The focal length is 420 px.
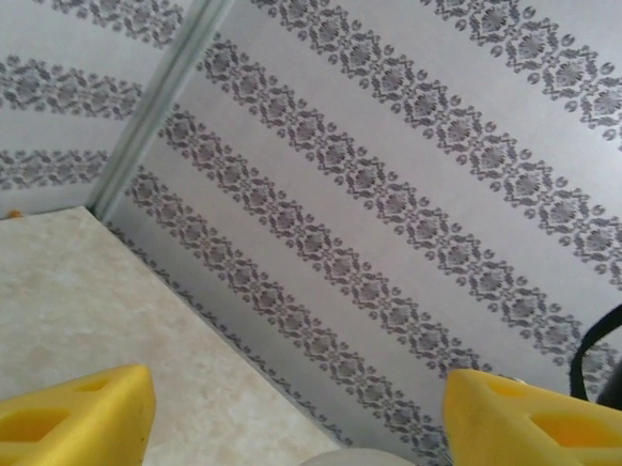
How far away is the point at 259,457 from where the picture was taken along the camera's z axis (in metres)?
0.544

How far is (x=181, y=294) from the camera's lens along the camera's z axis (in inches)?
30.54

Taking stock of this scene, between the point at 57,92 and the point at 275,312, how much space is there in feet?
1.523

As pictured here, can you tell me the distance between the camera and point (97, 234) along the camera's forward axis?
27.04 inches

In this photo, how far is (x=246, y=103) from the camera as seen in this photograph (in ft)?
2.194

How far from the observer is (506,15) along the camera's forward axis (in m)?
0.549

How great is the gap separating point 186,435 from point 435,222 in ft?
1.450

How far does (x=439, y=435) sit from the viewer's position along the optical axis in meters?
0.688

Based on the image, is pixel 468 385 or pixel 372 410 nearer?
pixel 468 385

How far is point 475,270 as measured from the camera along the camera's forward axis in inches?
24.57

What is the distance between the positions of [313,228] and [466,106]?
0.284m

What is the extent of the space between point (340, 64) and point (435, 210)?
0.255 m

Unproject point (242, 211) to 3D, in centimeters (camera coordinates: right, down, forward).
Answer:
(-11.7, -3.7, 71.0)

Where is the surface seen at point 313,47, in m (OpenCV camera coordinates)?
(0.004, -0.275, 0.624)

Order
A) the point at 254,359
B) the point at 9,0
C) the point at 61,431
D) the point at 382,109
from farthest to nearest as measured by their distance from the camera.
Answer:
the point at 254,359 > the point at 382,109 > the point at 9,0 > the point at 61,431

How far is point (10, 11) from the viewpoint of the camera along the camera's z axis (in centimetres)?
42.1

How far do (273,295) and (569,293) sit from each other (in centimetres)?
44.6

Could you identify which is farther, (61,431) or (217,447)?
(217,447)

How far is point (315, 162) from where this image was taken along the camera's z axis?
2.158 ft

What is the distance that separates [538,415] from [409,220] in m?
0.577

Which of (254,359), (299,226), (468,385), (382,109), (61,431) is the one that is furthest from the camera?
(254,359)

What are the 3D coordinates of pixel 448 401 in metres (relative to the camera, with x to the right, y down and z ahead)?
(0.030, 0.037, 0.093)

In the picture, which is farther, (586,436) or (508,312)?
(508,312)
